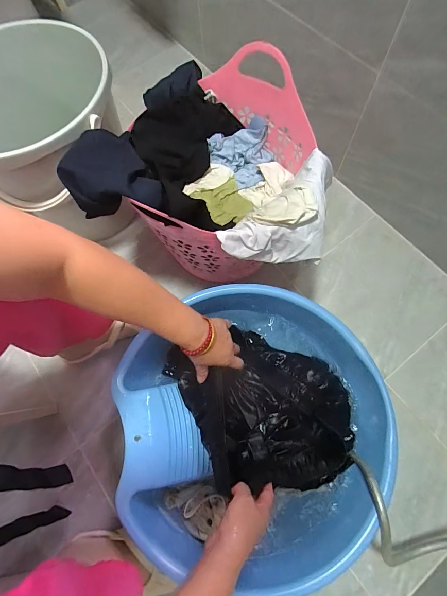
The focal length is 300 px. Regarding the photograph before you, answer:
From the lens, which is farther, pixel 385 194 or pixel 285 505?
pixel 385 194

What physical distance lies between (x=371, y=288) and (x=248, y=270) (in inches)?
12.41

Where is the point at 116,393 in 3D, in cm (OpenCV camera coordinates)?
(-18.2, 16.3, 51.8)

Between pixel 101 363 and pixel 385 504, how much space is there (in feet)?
2.02

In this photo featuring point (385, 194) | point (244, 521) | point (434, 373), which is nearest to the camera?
point (244, 521)

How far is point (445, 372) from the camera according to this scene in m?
0.69

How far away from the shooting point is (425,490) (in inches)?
24.21

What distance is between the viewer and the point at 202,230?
460mm

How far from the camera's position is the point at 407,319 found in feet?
2.40

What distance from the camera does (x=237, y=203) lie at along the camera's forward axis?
60.9cm

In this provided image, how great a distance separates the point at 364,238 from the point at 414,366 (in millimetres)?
341

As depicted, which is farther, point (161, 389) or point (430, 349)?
point (430, 349)

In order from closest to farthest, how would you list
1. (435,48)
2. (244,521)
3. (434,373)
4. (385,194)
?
(244,521) → (435,48) → (434,373) → (385,194)

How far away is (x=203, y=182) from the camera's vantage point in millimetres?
618

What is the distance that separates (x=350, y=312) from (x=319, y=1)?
710 millimetres

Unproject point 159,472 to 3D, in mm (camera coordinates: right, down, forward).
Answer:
(-104, 284, 494)

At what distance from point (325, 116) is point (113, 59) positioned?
784mm

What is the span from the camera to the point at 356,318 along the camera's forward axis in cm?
74.1

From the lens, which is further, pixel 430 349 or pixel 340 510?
pixel 430 349

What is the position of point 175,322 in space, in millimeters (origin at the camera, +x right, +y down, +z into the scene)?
(-61, 31, 386)

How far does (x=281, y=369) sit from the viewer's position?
60.8 cm

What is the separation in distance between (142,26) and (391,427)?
60.77 inches

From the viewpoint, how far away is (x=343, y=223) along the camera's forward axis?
824mm
